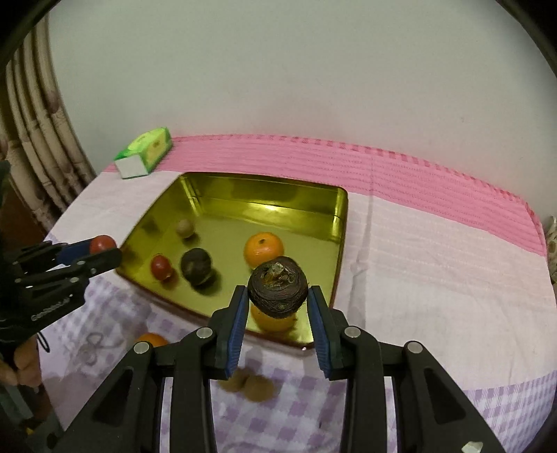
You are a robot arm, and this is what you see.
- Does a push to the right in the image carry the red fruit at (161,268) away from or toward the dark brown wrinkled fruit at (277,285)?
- Toward.
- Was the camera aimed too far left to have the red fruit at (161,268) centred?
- No.
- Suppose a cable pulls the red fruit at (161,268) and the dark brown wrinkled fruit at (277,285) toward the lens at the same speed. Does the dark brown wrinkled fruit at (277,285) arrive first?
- Yes.
